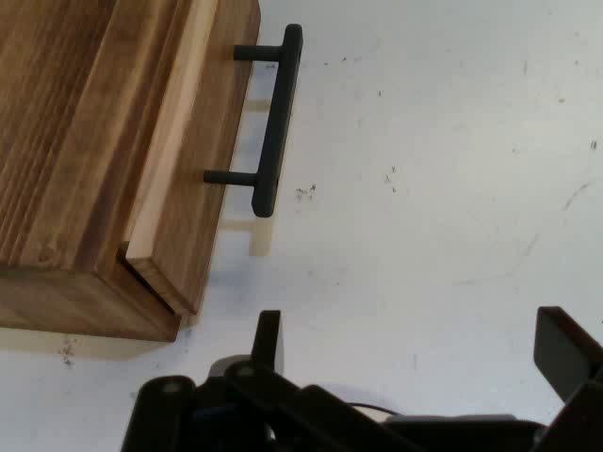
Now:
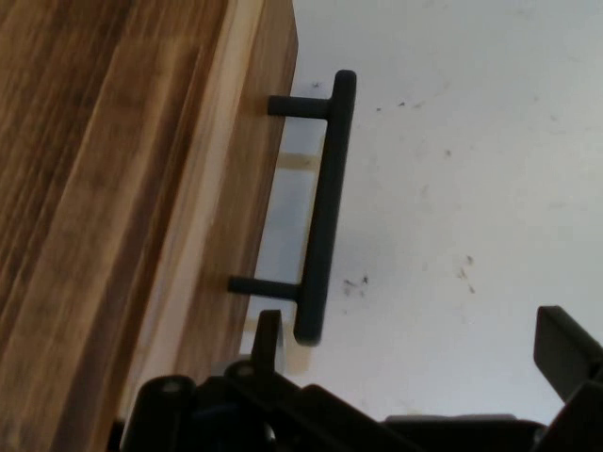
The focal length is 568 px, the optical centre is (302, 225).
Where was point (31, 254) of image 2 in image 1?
[59, 136]
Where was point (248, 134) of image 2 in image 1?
[216, 66]
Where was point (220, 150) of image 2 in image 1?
[194, 70]
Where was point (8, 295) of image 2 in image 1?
[44, 161]
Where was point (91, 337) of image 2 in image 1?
[104, 184]
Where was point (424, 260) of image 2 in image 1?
[359, 170]
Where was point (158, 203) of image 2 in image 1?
[149, 102]
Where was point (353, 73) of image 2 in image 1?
[299, 26]
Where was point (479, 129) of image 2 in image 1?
[402, 75]
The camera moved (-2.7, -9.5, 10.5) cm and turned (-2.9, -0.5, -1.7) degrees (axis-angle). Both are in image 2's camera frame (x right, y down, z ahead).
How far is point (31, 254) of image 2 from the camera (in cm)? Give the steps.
Same point in image 1: (59, 136)
Lens distortion: small
Corrected for the turn = (59, 136) rotated by (2.9, 0.5, 1.7) degrees = (66, 100)
Disparity in y = 100 − 254 = -154 px
Pixels from centre = 100 − 225 = -125 px
Depth = (focal length × move down − pixels from centre × move ahead) ÷ disparity = (568 × (-9.5) − (-125) × 10.5) ÷ (-154) = (-5396 − (-1312.5)) ÷ (-154) = -4083.5 ÷ (-154) = 26.5 cm
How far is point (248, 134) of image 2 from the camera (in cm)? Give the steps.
Same point in image 1: (216, 66)
Lens distortion: small
Corrected for the turn = (216, 66) rotated by (2.9, 0.5, 1.7) degrees = (225, 32)
Disparity in y = 32 − 134 = -102 px
Pixels from centre = 32 − 225 = -193 px
Depth = (focal length × move down − pixels from centre × move ahead) ÷ disparity = (568 × (-9.5) − (-193) × 10.5) ÷ (-102) = (-5396 − (-2026.5)) ÷ (-102) = -3369.5 ÷ (-102) = 33.0 cm
